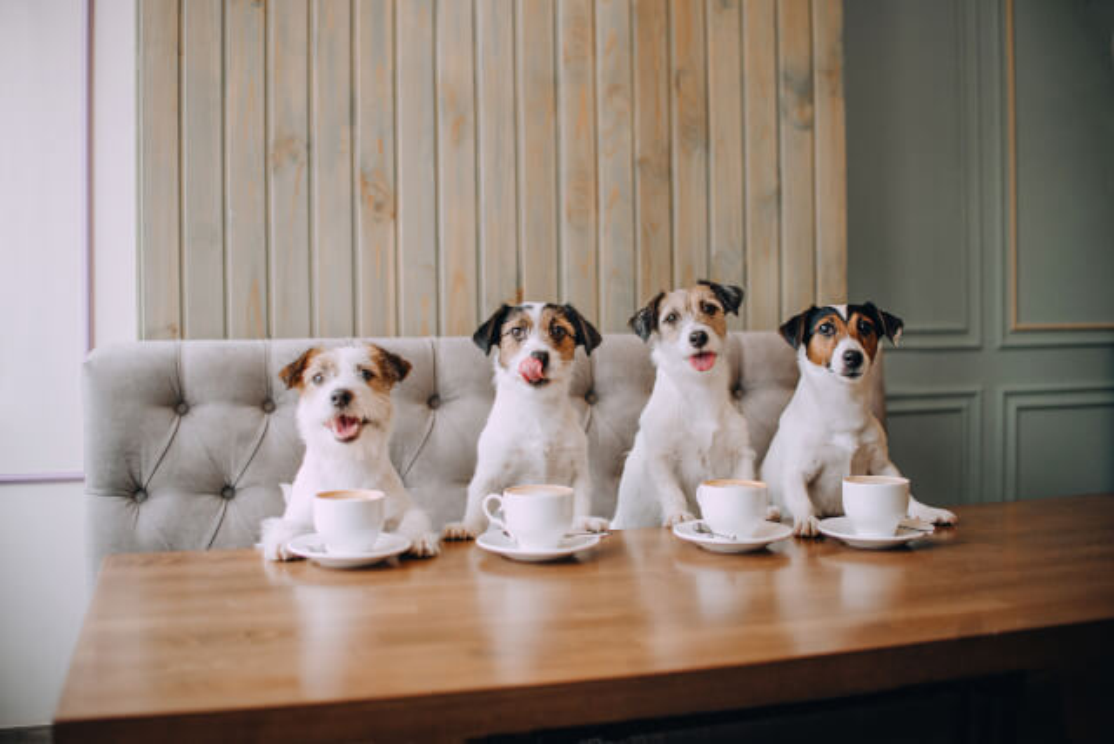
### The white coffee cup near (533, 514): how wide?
That'd be about 7.4 cm.

